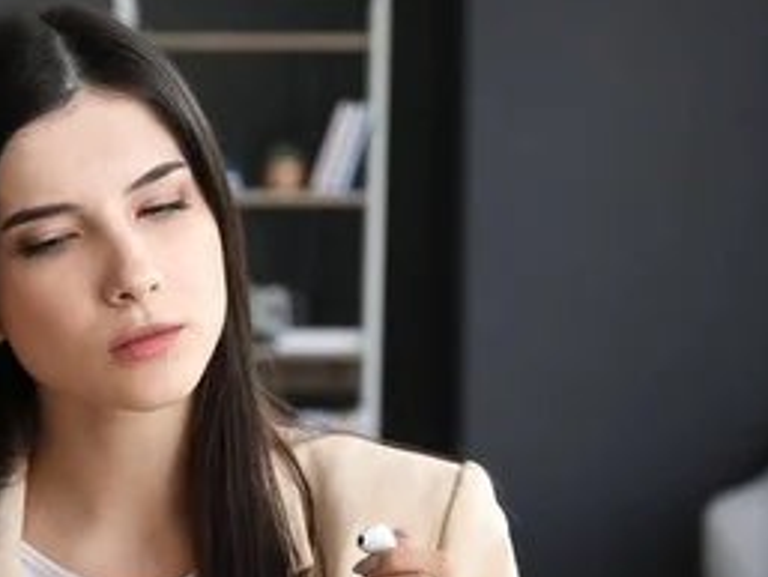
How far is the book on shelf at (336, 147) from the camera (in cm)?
635.5
